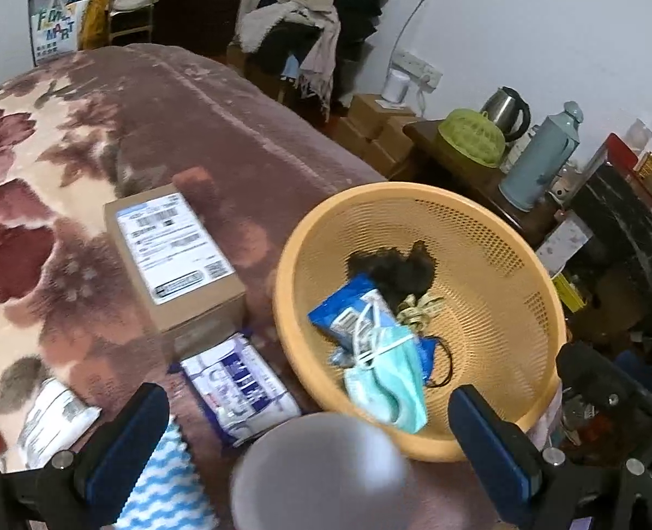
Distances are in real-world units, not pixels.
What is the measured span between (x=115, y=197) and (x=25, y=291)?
0.586 ft

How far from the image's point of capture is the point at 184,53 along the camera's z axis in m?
0.726

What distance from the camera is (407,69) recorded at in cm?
137.0

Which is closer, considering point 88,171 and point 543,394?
point 543,394

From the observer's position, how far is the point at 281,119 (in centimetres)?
58.7

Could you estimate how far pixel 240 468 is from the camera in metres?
0.142

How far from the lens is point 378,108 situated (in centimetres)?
136.1

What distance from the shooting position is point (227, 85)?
2.053ft

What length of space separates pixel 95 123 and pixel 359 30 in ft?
4.106

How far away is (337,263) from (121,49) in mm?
954

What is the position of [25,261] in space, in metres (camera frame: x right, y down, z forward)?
(-0.363, -0.014, 0.287)

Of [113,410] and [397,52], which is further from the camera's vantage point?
[397,52]

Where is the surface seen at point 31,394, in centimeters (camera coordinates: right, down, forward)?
(-28.7, 11.9, 21.4)

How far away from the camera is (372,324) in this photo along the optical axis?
0.294 meters

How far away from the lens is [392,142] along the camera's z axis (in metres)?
1.347

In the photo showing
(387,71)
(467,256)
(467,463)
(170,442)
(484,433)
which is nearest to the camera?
(484,433)

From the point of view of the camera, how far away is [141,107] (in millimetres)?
500

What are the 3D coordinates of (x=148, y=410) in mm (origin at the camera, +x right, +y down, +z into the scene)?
(-55, 44, 87)

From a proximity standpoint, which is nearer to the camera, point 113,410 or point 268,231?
point 113,410

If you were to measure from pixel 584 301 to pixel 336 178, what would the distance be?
861 millimetres

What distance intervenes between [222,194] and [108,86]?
1.438 ft

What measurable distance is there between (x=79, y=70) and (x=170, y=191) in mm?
714

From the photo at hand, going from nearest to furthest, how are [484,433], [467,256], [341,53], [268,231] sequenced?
[484,433] → [467,256] → [268,231] → [341,53]
